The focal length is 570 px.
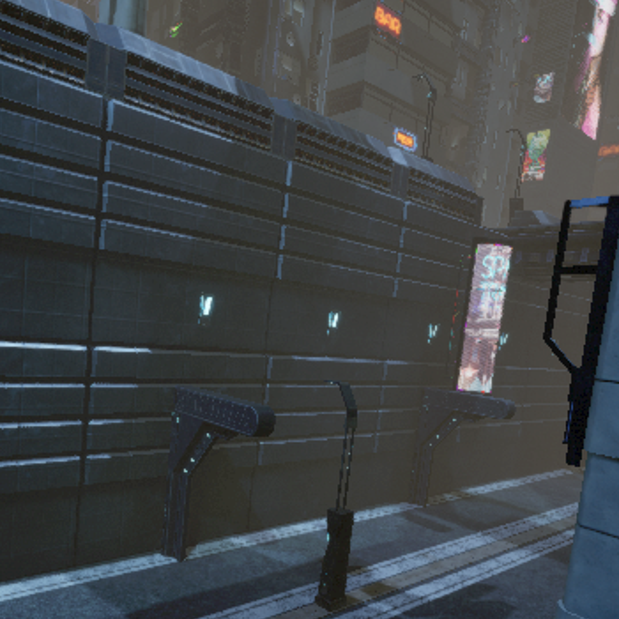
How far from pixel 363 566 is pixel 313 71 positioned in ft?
96.9

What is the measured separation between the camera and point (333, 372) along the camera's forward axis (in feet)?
66.0

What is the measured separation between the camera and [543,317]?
3147 centimetres

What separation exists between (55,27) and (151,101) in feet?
9.21

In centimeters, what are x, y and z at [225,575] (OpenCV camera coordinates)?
(-228, 726, 1443)

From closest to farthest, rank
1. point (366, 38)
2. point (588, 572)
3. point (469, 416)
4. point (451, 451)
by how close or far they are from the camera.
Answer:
point (588, 572) → point (469, 416) → point (451, 451) → point (366, 38)

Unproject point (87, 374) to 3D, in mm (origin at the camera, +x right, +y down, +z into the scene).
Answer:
(-5718, 1665, 13803)

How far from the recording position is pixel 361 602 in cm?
1406

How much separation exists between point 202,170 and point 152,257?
9.34ft

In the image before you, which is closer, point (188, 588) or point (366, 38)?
point (188, 588)

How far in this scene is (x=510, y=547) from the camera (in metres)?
19.9

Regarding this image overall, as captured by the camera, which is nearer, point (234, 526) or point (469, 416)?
point (234, 526)

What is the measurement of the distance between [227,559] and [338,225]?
1138 centimetres

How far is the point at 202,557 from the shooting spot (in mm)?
15339

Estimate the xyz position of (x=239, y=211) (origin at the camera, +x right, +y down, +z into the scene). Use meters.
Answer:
(-2.15, -2.80, 17.10)

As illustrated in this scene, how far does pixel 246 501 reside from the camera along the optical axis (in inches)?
699

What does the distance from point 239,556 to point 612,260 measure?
12639 mm

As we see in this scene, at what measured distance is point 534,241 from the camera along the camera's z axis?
26.9m

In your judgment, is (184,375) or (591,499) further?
(184,375)

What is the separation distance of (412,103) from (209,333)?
27.2 m

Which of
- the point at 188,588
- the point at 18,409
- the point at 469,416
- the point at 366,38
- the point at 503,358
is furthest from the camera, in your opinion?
the point at 366,38

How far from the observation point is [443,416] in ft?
76.2

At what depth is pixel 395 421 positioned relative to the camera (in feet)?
75.2
